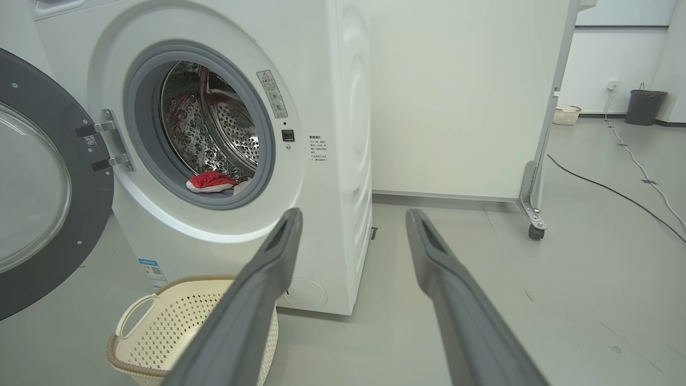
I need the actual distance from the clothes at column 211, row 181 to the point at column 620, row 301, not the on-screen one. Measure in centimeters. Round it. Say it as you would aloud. one hundred nine centimetres
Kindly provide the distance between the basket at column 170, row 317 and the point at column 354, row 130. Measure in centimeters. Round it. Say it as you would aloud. sixty-one centimetres
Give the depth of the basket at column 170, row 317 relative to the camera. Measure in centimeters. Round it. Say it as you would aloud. fifty-nine centimetres
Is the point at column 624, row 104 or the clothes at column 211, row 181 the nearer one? the clothes at column 211, row 181
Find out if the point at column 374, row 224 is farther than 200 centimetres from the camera no
